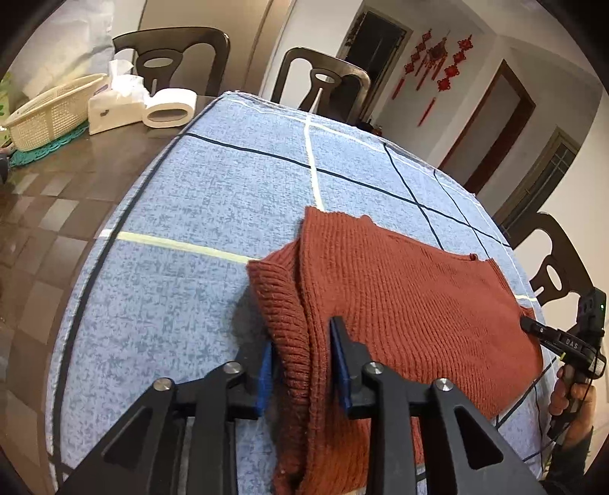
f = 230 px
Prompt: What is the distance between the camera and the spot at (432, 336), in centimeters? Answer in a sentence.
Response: From the lens, the spot at (432, 336) is about 14.5 cm away.

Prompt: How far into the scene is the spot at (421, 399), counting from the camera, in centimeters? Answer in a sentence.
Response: Along the camera's viewing axis, the spot at (421, 399) is 6.5 cm out.

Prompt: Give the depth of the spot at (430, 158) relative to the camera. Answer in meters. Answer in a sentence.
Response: Seen from the camera, the spot at (430, 158) lies at a depth of 2.003 m.

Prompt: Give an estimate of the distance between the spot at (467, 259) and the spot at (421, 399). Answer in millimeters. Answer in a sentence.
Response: From the spot at (467, 259) to the spot at (421, 399) it is 270 mm.

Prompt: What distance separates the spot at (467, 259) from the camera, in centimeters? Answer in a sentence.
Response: The z-distance from the camera to the spot at (467, 259) is 25.8 cm.

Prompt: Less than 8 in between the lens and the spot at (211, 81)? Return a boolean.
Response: false

